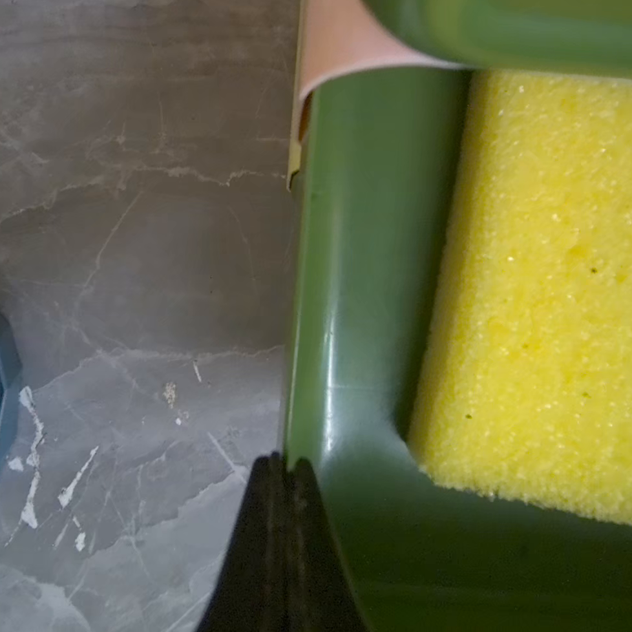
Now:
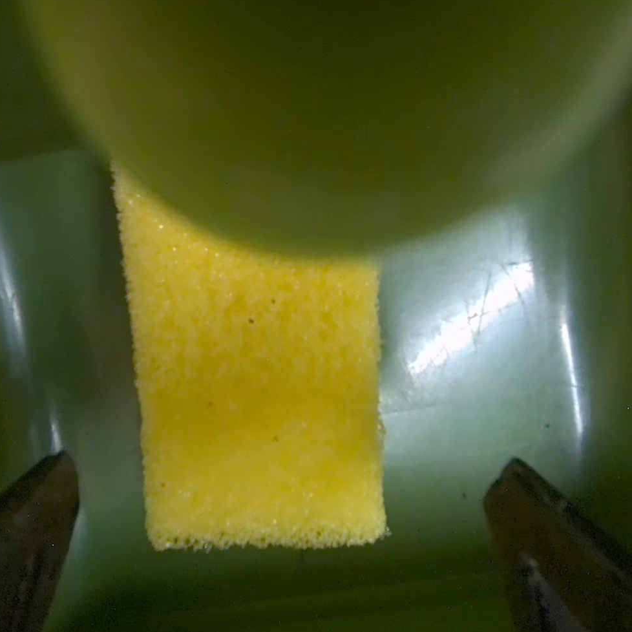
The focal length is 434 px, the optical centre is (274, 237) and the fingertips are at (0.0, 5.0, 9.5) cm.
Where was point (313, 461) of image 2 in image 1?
[616, 427]
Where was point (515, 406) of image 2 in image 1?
out of view
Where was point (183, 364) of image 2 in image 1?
[520, 297]
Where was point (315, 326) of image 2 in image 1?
out of view
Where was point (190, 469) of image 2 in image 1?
[499, 406]
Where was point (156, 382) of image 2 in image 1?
[491, 309]
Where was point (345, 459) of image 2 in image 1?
out of view
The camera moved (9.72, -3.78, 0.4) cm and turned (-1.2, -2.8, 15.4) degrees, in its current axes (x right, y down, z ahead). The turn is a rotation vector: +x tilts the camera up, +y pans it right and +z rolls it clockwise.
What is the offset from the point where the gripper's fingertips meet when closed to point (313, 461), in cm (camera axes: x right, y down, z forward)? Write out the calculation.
In image 1: (616, 427)
Lens distortion: small
Without the rotation = (616, 427) rotated by (1.2, 2.8, -15.4) degrees = (688, 321)
Parallax in x = 688 − 313 = 375 px
Pixels from centre = 688 − 274 = 414 px
Depth = (focal length × move right − pixels from centre × move ahead) / parallax = (434 × 9.72 − 414 × 0.4) / 375 = (4218.48 − 165.6) / 375 = 4052.88 / 375 = 10.8 cm
Right of the camera ≈ 1.0 cm
Down from the camera ≈ 5.2 cm
From the fingertips = (right, down, depth) − fingertips = (1.0, 5.2, 10.8) − (0.0, 5.0, 9.5) = (1.0, 0.2, 1.3) cm
Is that point where the fingertips would close? maybe
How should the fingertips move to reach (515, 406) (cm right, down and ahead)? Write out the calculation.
In image 1: out of view, so can't triangulate
Depth ≈ 13.8 cm
Right of the camera ≈ 7.7 cm
Down from the camera ≈ 5.0 cm
From the fingertips = (right, down, depth) − fingertips = (7.7, 5.0, 13.8) − (0.0, 5.0, 9.5) = (7.7, 0.0, 4.3) cm
Is that point where the fingertips would close? no
